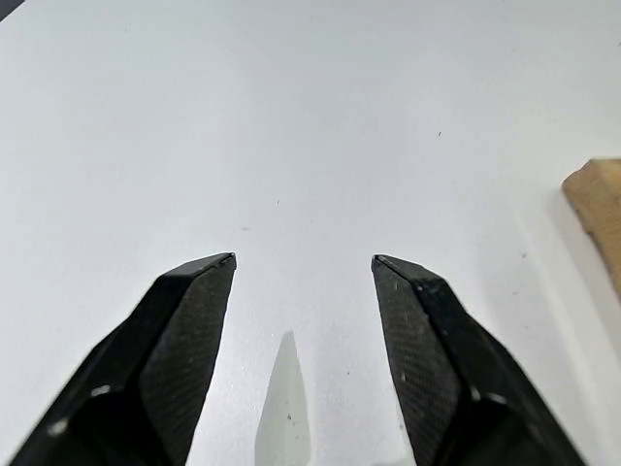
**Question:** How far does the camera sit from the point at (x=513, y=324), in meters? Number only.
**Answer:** 0.132

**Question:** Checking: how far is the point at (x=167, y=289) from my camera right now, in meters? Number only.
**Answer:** 0.068

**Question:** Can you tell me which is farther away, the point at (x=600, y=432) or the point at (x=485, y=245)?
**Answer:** point at (x=485, y=245)

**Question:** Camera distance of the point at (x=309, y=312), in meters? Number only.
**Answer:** 0.141

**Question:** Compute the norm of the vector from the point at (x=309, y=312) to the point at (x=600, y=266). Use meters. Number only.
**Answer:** 0.147

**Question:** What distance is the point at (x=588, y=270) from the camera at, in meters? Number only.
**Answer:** 0.145

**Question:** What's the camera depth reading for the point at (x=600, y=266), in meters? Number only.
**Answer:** 0.146

